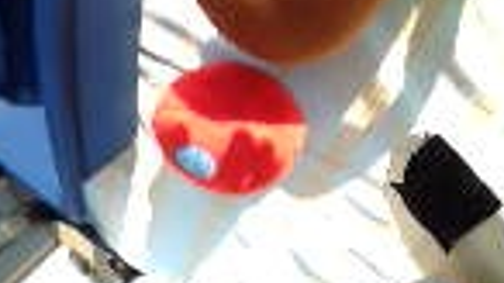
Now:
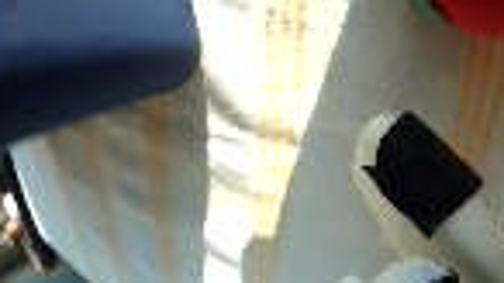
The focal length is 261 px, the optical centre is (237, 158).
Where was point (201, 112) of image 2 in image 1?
[137, 129]
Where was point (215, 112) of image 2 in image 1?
[143, 131]
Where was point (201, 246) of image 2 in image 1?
[128, 185]
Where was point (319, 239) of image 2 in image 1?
[179, 193]
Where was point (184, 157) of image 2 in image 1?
[126, 143]
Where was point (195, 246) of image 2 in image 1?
[125, 184]
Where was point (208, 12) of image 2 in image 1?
[146, 92]
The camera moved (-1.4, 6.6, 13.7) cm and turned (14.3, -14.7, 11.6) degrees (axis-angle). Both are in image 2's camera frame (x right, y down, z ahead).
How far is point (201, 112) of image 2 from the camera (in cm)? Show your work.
Same point in image 1: (137, 129)
Lens distortion: small
Without the rotation = (137, 129) rotated by (-14.3, 14.7, -11.6) degrees = (210, 207)
Disparity in y = 207 - 112 = 95 px
Pixels from centre = 207 - 158 = 49 px
Depth = (focal length * move down - pixels from centre * move ahead) / disparity = (261 * 6.6 - 49 * 13.7) / 95 = (1722.6 - 671.3) / 95 = 1051.3 / 95 = 11.1 cm
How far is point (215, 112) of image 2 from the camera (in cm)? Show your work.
Same point in image 1: (143, 131)
Lens distortion: small
Without the rotation = (143, 131) rotated by (-14.3, 14.7, -11.6) degrees = (216, 208)
Disparity in y = 208 - 112 = 96 px
Pixels from centre = 208 - 158 = 50 px
Depth = (focal length * move down - pixels from centre * move ahead) / disparity = (261 * 6.6 - 50 * 13.7) / 96 = (1722.6 - 685) / 96 = 1037.6 / 96 = 10.8 cm
